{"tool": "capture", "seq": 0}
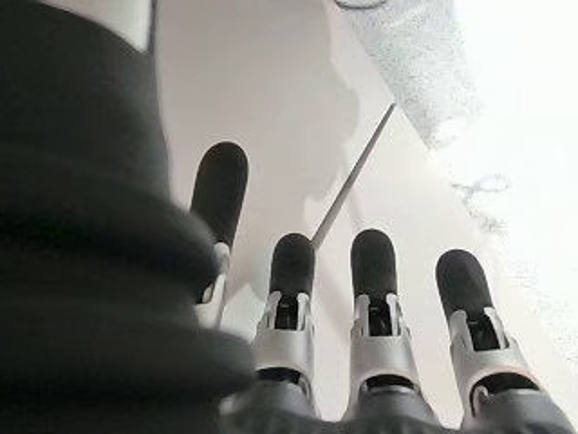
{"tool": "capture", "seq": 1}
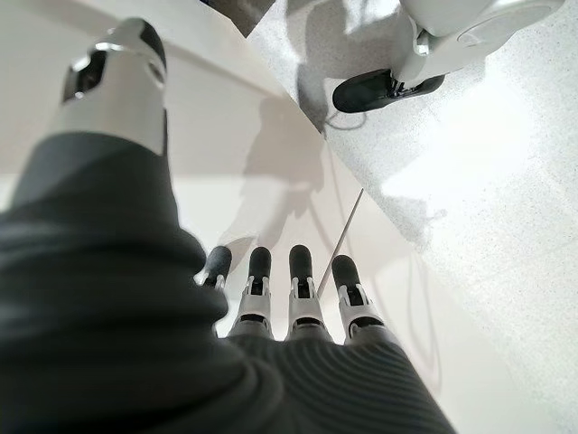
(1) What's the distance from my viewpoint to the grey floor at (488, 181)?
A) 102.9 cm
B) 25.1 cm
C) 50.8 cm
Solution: C)
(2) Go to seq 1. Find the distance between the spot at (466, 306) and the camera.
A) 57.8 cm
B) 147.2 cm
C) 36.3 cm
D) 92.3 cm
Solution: A)
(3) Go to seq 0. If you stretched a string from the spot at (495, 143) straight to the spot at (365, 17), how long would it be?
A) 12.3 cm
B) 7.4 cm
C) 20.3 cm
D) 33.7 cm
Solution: C)
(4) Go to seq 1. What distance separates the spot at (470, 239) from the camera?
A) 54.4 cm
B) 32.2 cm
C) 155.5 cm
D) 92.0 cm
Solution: A)
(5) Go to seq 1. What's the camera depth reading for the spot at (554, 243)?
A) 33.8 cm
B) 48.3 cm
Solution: B)
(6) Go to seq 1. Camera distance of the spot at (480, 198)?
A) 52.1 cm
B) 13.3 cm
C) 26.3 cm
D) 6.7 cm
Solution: A)
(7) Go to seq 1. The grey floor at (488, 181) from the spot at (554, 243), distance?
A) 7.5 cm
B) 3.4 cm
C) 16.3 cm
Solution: C)
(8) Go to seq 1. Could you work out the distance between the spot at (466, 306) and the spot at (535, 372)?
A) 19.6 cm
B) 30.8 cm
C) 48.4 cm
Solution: A)
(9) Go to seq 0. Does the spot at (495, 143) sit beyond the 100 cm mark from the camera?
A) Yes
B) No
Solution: B)
